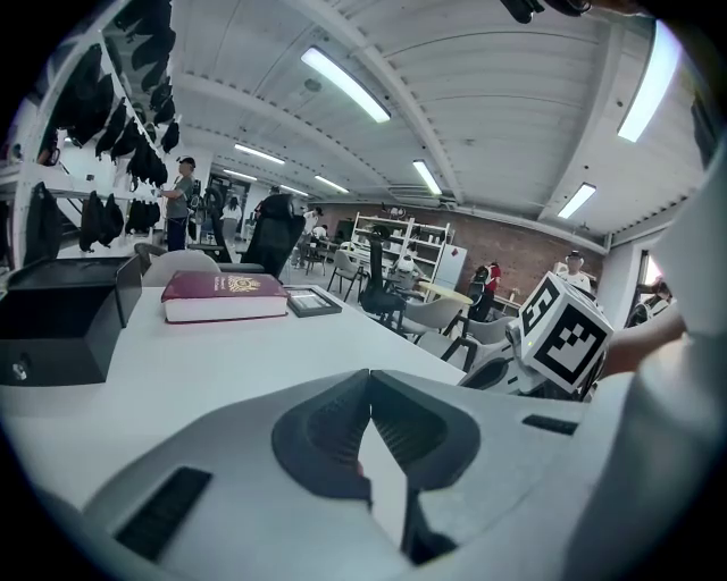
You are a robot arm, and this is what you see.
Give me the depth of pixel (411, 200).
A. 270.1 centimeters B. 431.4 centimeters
B. 431.4 centimeters
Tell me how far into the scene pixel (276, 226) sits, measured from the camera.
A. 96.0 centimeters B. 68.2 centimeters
A. 96.0 centimeters
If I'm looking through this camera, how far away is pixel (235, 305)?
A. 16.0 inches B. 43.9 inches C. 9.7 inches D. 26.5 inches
C. 9.7 inches
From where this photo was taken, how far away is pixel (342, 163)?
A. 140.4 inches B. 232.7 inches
A. 140.4 inches
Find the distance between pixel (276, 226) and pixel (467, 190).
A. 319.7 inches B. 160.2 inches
B. 160.2 inches
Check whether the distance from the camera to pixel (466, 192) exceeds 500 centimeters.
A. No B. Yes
A. No
